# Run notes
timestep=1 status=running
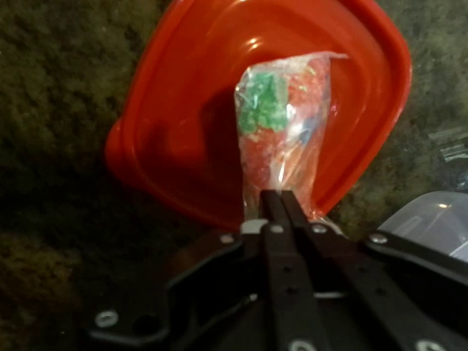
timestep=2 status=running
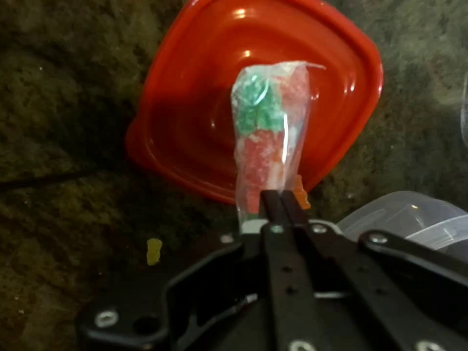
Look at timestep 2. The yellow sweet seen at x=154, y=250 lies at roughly 32.9 centimetres from the camera.
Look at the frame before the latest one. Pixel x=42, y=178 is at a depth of 21.1 centimetres.
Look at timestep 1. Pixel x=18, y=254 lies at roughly 22.7 centimetres from the camera.
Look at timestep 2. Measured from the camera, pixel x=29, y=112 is 25.5 centimetres away.
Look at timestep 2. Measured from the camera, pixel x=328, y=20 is 22.9 centimetres away.
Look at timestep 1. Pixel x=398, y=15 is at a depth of 21.9 centimetres.
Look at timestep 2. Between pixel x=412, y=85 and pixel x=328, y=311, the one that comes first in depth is pixel x=328, y=311.
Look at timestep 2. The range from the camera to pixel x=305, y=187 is 29.5 centimetres.
